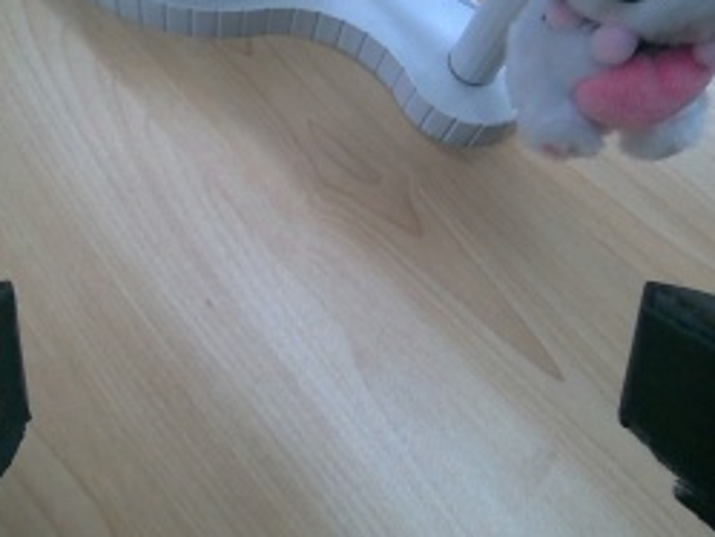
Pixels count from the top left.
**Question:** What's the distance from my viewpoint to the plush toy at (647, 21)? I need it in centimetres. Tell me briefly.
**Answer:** I'd estimate 15.1 cm.

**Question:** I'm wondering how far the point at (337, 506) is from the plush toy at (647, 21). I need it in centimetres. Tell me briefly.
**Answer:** It comes to 16.1 cm.

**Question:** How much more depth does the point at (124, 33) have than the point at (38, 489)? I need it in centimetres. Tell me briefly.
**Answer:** Around 5.6 cm, I think.

